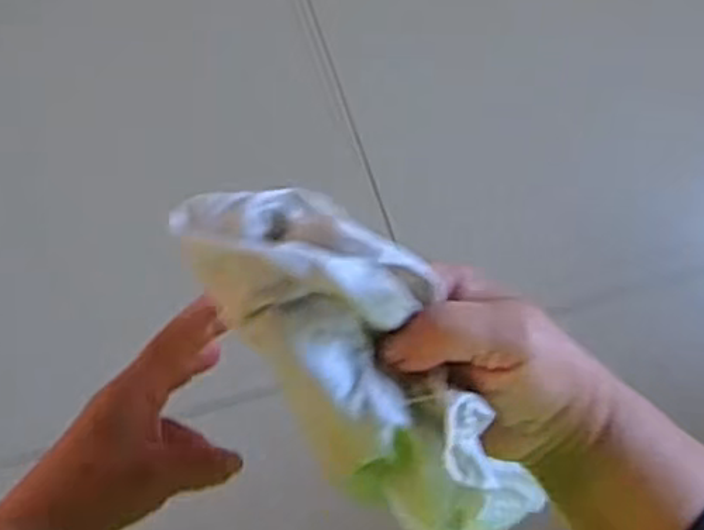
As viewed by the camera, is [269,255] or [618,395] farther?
[618,395]

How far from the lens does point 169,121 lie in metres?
1.685

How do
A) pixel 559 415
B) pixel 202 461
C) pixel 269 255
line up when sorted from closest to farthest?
pixel 269 255
pixel 559 415
pixel 202 461

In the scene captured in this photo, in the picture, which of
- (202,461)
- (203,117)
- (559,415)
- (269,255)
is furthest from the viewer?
(203,117)

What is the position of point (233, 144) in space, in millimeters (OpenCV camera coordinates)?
(-222, -224, 1663)

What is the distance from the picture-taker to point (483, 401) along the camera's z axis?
337 millimetres

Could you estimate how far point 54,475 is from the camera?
0.379m

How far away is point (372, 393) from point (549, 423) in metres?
0.076

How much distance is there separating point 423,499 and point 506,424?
0.144 ft

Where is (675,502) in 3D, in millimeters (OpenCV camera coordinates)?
(124, 91, 351)

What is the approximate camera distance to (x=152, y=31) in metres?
1.655

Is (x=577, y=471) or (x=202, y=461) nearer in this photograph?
(x=577, y=471)

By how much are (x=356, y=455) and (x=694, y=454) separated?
0.134 meters

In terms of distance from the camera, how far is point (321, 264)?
32.0cm

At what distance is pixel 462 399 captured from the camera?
1.080 feet

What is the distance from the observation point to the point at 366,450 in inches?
13.24

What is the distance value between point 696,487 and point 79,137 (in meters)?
1.509

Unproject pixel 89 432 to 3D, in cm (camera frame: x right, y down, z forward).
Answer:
(-12.0, 7.6, 39.6)

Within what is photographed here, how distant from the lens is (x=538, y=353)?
337mm

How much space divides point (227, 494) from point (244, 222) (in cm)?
101.3

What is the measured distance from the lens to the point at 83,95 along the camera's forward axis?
1.665m

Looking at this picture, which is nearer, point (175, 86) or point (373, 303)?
point (373, 303)

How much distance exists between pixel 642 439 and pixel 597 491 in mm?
27
